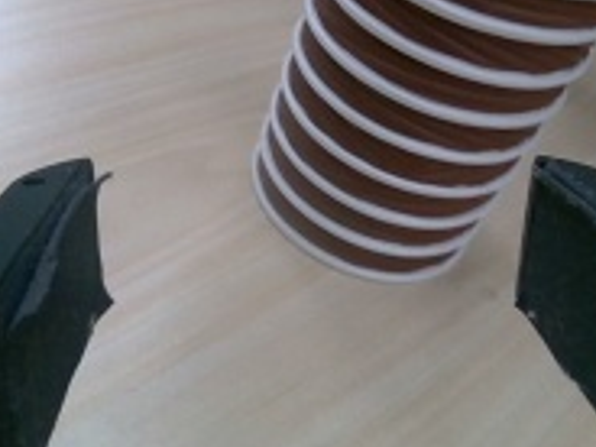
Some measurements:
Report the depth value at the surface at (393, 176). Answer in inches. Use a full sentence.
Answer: The surface at (393, 176) has a depth from the camera of 8.5 inches.
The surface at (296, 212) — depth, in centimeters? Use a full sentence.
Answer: Along the camera's viewing axis, the surface at (296, 212) is 24.1 centimeters out.
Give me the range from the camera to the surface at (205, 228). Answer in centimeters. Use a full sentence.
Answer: From the viewpoint of this photo, the surface at (205, 228) is 24.2 centimeters away.
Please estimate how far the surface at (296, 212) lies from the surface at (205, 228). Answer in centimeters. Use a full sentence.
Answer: The actual distance between the surface at (296, 212) and the surface at (205, 228) is close to 3.2 centimeters.
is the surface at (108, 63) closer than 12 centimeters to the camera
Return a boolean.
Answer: False
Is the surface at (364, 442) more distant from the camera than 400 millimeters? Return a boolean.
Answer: False
